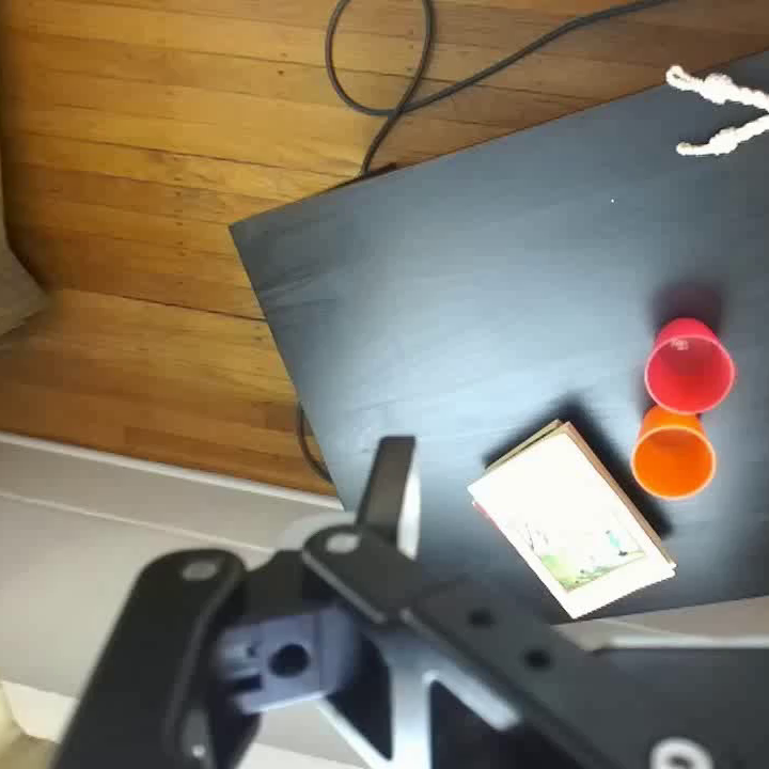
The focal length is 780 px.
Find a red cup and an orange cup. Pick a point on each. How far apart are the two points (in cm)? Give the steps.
Red cup: pixel (689, 367), depth ≈ 77.2 cm
Orange cup: pixel (674, 459), depth ≈ 76.9 cm
Offset across the image ≈ 9.2 cm
Depth offset = 77.2 − 76.9 = 0.3 cm
Straight-line distance = √(offset across the image² + depth offset²) = √(9.2² + 0.3²) = 9.2 cm
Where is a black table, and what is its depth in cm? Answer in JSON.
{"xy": [430, 320], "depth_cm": 81.7}
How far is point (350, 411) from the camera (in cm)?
87.7
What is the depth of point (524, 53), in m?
1.217
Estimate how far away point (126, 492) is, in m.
1.442
